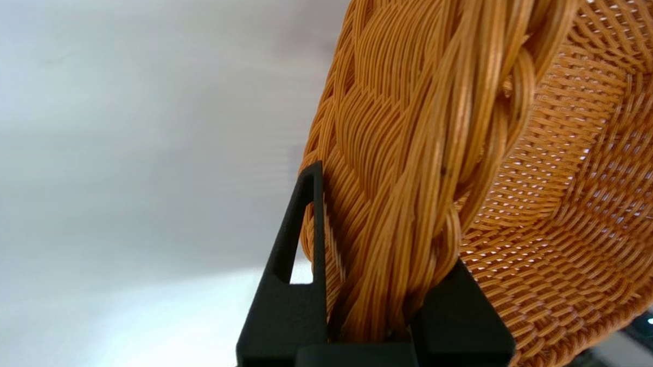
pixel (173, 303) distance from lens (centimeters) = 24
pixel (24, 218) z distance from camera (centimeters) = 17
closer to camera (pixel (179, 27) vs pixel (160, 188)) = pixel (179, 27)
spatial distance pixel (160, 188) to pixel (24, 218) (centimeters) = 6
pixel (110, 148) depth estimate (centimeters) = 18
viewer distance to pixel (52, 92) (centimeters) = 16
pixel (2, 261) depth (centimeters) = 18
